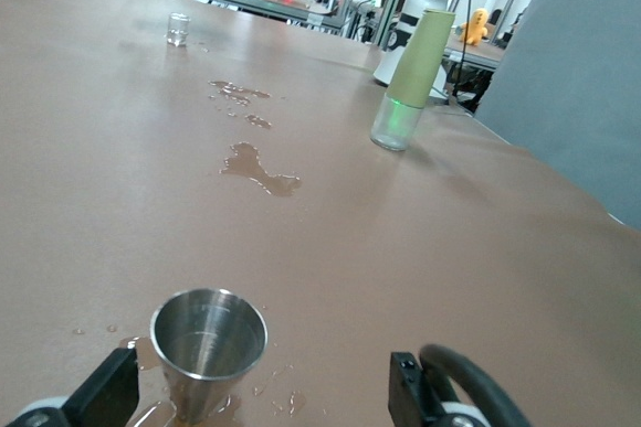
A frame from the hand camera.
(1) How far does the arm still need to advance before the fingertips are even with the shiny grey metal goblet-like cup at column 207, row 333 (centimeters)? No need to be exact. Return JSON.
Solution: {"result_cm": 3}
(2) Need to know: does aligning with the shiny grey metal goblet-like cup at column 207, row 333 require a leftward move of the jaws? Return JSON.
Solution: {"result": true}
